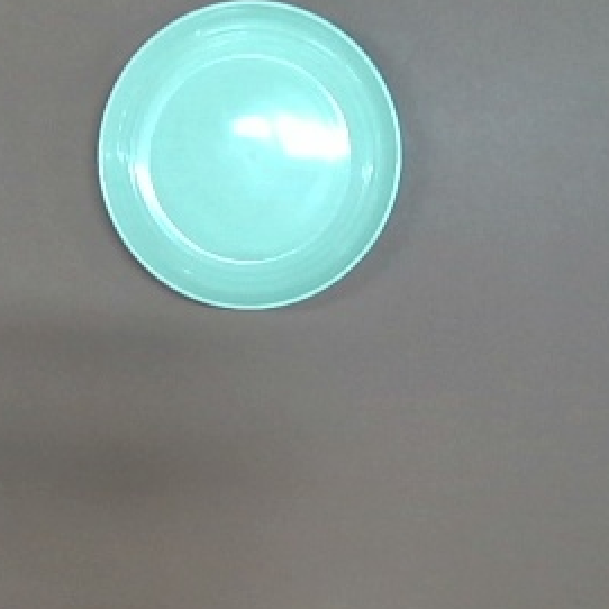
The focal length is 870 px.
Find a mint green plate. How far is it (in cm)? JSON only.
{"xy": [248, 126], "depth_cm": 58.8}
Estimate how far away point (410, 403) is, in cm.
61.6
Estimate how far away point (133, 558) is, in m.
0.645
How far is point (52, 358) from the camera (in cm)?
62.2
